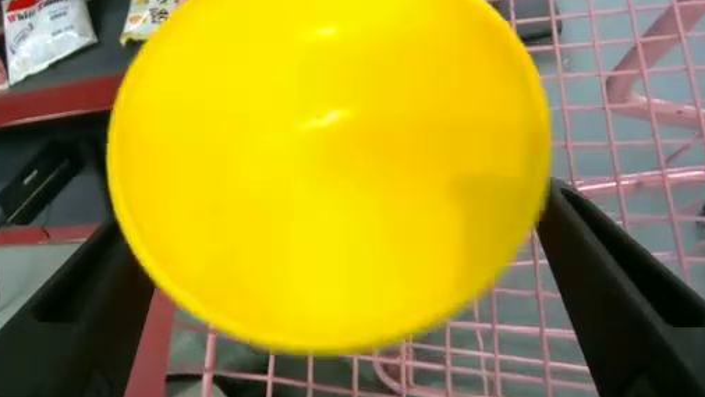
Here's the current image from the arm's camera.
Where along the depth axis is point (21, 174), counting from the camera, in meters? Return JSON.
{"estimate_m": 0.98}

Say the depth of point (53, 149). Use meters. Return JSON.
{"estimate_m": 0.99}

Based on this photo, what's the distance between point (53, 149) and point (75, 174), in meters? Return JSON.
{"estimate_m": 0.08}

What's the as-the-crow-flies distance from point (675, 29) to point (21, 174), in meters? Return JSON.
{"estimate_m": 1.17}

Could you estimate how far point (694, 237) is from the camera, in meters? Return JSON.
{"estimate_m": 0.78}

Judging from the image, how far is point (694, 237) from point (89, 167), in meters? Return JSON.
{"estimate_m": 1.16}

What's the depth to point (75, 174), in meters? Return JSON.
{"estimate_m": 0.99}

